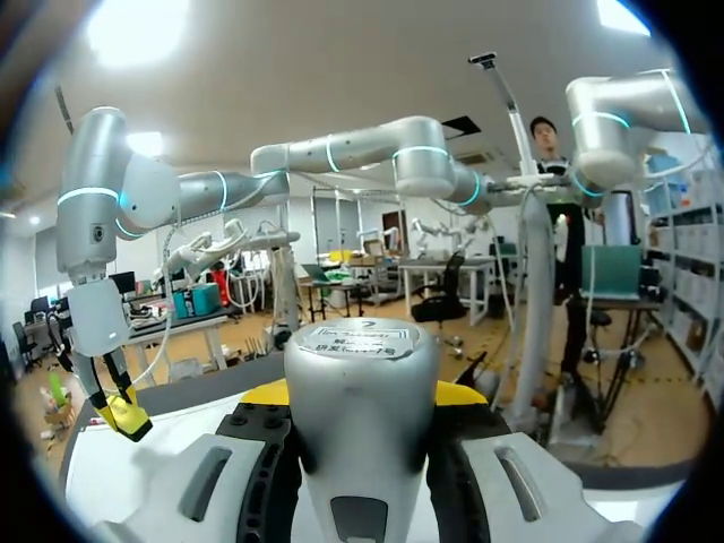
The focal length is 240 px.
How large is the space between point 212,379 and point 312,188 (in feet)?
15.59

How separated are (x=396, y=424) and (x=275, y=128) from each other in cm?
322.3

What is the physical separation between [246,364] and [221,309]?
3.102 ft

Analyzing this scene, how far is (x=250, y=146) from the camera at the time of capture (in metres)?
2.67

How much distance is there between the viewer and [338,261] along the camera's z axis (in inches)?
188.59

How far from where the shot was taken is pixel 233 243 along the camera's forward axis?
1191mm

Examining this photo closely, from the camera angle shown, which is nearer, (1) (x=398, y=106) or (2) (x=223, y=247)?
(2) (x=223, y=247)

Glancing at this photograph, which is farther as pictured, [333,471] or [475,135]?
[475,135]

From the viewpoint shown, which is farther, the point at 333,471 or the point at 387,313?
the point at 387,313

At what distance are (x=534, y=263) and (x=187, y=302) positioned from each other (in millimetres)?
1676

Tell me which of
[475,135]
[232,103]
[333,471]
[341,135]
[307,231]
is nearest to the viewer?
[333,471]

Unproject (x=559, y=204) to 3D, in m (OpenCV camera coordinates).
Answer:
(0.668, -0.266, 0.608)

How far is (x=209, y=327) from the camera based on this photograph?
1.12 metres

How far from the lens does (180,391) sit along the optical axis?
0.36 metres

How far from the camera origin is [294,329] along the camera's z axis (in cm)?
213.4

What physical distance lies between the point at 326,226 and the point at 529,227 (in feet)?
14.77

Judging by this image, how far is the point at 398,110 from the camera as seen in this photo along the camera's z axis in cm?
227.5

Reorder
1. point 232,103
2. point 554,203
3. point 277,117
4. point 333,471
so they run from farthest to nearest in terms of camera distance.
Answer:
point 277,117
point 232,103
point 554,203
point 333,471

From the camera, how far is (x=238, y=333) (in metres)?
2.98

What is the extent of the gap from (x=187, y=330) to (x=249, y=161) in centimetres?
318.7

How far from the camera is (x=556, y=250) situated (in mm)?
650

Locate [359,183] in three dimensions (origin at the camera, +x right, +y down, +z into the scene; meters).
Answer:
(-0.191, -2.053, 4.819)

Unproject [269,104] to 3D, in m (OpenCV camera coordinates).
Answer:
(-1.029, -1.838, 1.851)
